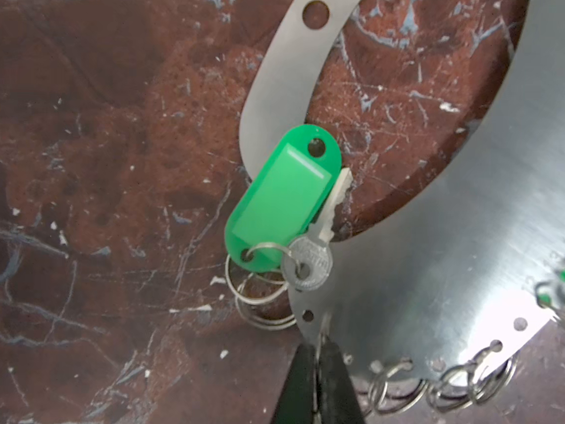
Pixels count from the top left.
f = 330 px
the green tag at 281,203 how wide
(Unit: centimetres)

2.1

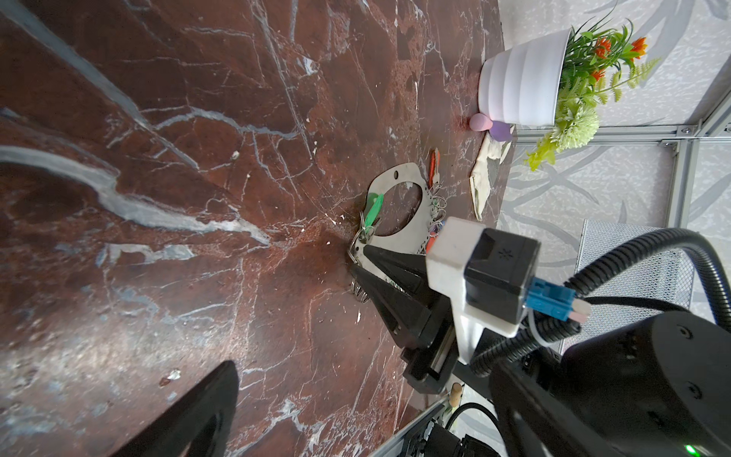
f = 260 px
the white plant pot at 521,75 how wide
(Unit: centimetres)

11.9

